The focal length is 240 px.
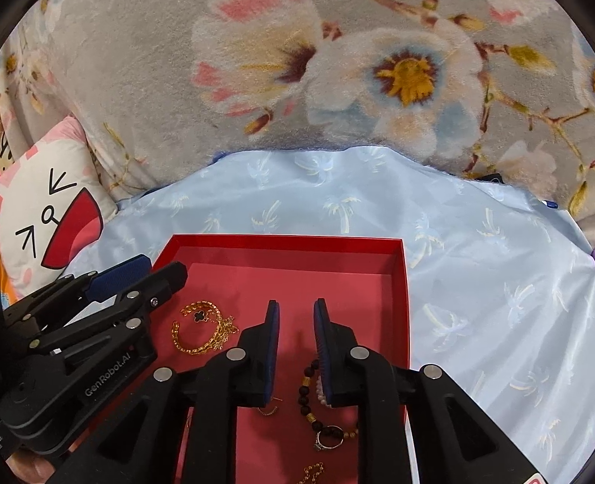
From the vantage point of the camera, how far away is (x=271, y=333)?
9.2cm

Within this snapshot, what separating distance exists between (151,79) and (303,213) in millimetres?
294

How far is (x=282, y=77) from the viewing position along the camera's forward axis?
229mm

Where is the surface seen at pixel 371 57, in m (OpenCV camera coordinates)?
(0.076, -0.191, 0.185)

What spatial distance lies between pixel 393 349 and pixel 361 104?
25.5 centimetres

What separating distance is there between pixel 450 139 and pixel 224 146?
0.32m

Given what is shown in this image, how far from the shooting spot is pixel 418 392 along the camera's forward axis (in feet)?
0.20

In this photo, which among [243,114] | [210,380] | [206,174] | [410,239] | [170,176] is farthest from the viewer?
[170,176]

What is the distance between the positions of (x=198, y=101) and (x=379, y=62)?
237mm

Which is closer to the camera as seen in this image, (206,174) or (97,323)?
(97,323)

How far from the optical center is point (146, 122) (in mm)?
299

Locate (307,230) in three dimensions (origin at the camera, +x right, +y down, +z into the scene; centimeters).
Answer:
(1.1, -1.3, 25.9)

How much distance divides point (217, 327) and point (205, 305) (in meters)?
0.04

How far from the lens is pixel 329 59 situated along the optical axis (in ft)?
0.66

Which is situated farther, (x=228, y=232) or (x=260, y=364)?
(x=228, y=232)

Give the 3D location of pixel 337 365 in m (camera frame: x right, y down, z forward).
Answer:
(0.014, 0.043, 0.075)

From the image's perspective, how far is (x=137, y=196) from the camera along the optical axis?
42.6 cm

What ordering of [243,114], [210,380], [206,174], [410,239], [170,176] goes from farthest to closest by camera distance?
1. [170,176]
2. [206,174]
3. [243,114]
4. [410,239]
5. [210,380]

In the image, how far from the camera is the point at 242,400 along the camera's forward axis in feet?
0.21

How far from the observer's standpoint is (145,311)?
9.7cm

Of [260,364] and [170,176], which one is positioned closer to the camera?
[260,364]

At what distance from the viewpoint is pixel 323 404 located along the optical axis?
151 millimetres

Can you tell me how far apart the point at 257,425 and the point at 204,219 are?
0.868ft
